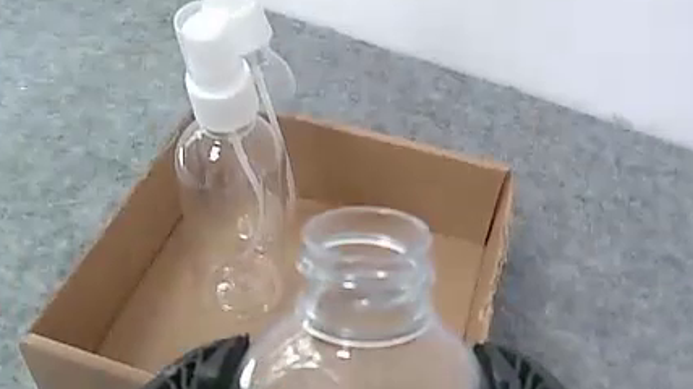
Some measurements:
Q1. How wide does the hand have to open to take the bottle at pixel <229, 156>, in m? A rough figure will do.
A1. 0.04 meters

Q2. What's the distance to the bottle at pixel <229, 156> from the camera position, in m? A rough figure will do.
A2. 0.27 meters

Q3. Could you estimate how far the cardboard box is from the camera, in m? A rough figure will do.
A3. 0.33 meters

